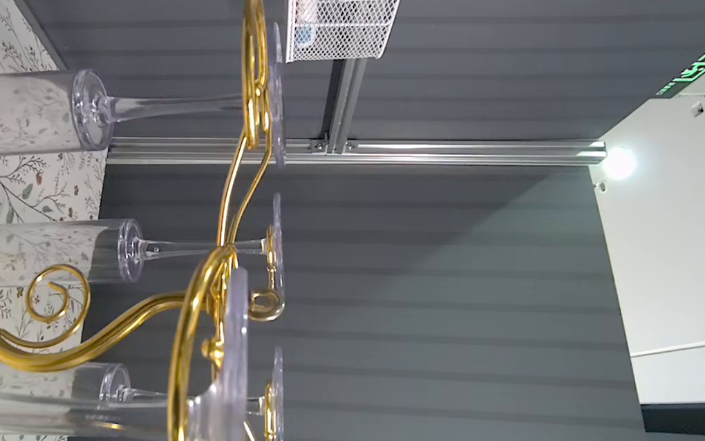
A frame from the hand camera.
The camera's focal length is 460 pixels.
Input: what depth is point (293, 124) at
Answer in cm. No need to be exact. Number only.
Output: 89
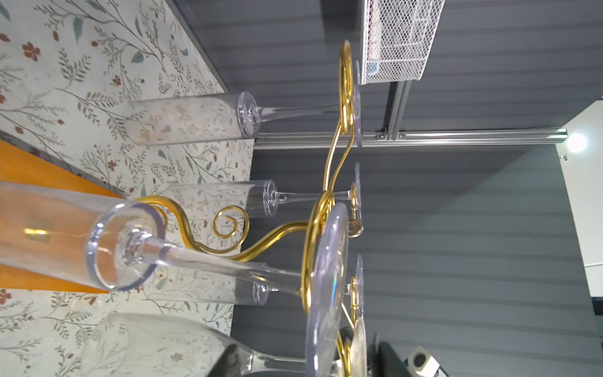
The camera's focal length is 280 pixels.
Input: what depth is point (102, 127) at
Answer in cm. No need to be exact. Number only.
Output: 39
